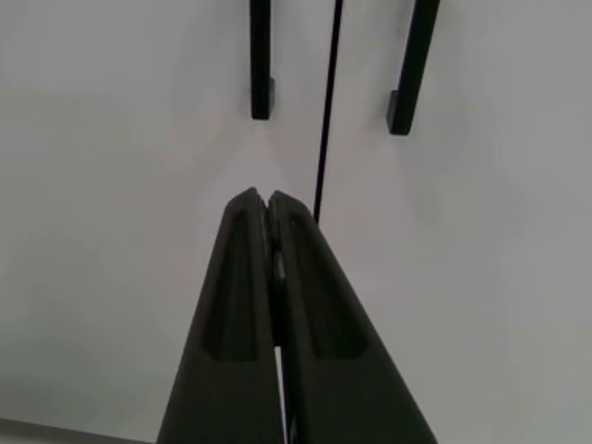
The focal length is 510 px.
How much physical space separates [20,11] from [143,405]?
0.424 meters

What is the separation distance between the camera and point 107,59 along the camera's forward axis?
287mm

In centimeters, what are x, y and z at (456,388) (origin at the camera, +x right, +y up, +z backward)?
(13.5, -14.4, -45.1)

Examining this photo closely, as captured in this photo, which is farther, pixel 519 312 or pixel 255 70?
pixel 519 312

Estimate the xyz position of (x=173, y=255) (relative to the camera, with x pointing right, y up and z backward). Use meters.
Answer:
(-0.098, -0.028, -0.395)

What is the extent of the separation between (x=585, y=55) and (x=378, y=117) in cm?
10.1

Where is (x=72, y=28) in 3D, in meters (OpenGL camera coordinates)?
(-0.128, 0.111, -0.275)

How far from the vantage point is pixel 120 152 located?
1.086 ft

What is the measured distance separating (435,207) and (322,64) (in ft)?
0.384

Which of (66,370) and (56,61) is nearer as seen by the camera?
(56,61)

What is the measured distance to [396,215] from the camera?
13.20 inches

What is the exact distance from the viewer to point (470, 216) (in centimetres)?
33.2

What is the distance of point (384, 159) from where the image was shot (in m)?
0.309

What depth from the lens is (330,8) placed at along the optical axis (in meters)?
0.257

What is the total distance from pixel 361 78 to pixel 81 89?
16.9 centimetres

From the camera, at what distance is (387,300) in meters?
0.388

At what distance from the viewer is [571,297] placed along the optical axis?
37.2 cm

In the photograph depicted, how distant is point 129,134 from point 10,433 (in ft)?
1.907

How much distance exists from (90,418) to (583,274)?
1.702 feet

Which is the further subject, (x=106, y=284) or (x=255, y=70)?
(x=106, y=284)

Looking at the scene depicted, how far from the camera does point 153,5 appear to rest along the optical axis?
0.874ft
